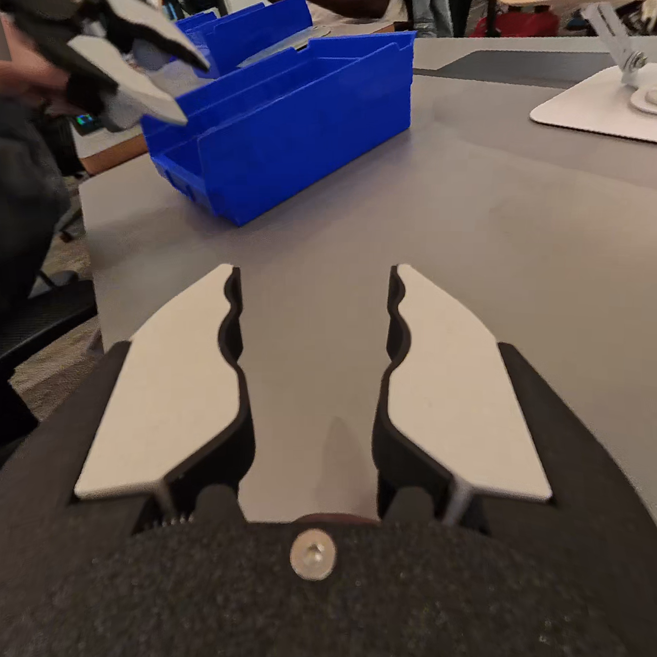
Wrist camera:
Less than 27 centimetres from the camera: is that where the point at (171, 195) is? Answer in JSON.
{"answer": false}

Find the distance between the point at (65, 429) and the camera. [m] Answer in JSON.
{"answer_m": 0.070}

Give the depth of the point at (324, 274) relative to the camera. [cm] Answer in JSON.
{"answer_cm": 31.0}

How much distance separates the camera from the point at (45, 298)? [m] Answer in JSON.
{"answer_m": 0.409}

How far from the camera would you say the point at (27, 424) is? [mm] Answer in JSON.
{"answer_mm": 455}

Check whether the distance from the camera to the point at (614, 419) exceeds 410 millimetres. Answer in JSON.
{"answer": false}

